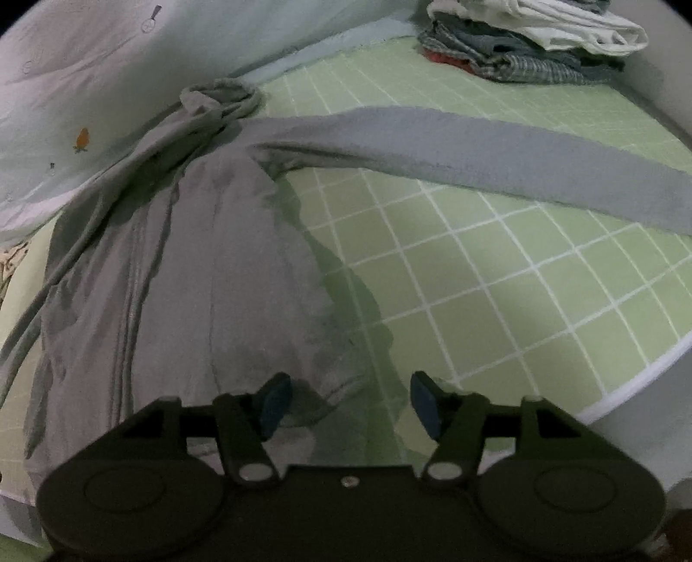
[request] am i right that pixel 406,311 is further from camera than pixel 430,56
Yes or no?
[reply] No
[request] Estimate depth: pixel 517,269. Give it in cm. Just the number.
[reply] 18.5
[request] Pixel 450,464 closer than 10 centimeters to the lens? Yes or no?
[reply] Yes
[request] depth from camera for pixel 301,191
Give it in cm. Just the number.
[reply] 26.6
